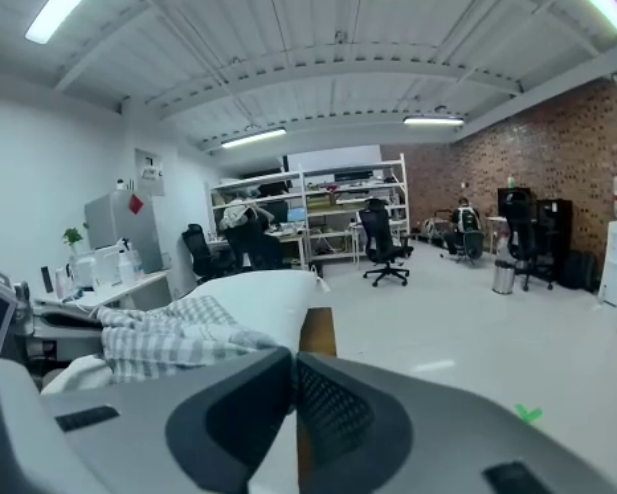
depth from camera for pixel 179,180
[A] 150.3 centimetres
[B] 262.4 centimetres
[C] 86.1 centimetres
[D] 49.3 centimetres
B
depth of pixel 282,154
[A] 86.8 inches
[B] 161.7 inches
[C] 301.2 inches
B
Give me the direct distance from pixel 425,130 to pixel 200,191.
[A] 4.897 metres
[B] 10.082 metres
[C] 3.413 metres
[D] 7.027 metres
A
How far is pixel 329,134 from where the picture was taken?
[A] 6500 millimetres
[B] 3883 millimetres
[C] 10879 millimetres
B
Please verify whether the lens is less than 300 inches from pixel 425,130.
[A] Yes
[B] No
A
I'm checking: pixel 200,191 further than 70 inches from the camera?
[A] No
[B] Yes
B
